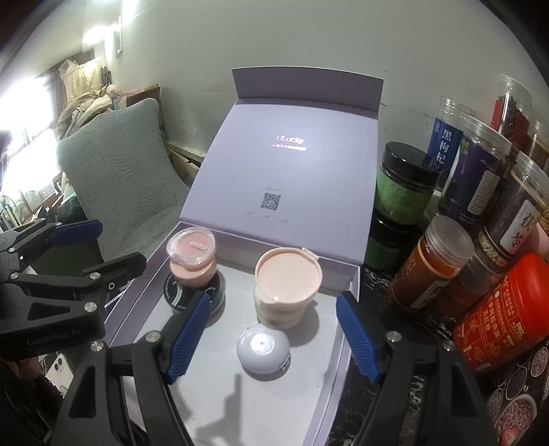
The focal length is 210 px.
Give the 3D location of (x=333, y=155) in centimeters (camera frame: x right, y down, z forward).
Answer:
(7.2, -9.8, 23.4)

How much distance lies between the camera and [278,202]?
23.2cm

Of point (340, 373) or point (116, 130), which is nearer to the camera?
point (340, 373)

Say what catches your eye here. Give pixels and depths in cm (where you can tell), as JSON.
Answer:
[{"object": "phone", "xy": [60, 371]}, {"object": "red tin", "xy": [504, 309]}, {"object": "open lavender gift box", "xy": [338, 346], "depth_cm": 17.7}, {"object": "black jar", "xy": [178, 295], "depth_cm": 20.6}, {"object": "clear pink compact", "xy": [193, 246]}, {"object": "peach lid", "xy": [288, 288], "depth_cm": 17.2}]

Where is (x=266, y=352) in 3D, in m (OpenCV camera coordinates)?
(-0.005, 0.100, 0.165)

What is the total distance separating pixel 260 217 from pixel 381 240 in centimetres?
14.8

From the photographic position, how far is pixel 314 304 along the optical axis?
234 millimetres

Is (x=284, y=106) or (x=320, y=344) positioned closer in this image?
(x=320, y=344)

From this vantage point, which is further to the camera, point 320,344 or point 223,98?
point 223,98

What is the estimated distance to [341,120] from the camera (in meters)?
0.246

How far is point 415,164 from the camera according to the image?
6.44 inches

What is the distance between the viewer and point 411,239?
8.70 inches

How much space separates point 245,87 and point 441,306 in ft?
1.390

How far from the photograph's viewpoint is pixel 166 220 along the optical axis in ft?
2.387

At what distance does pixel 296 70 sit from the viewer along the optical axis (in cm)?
22.9

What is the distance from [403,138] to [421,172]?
15.2 cm

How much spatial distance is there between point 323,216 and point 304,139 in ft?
0.353

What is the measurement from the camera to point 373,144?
0.751 feet
